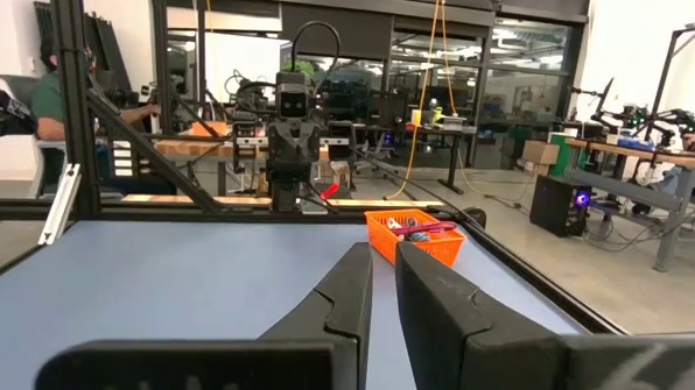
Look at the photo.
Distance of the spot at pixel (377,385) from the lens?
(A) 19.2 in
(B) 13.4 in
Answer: (B)
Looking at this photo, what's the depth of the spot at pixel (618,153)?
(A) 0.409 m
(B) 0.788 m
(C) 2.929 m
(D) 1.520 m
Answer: (C)
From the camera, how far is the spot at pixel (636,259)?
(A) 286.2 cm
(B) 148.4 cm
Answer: (A)
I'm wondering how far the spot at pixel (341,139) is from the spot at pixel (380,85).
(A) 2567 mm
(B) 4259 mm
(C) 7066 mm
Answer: (B)
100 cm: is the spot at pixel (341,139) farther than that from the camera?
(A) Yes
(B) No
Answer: (B)
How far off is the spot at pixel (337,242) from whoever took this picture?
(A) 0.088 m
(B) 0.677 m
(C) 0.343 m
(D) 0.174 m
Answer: (B)
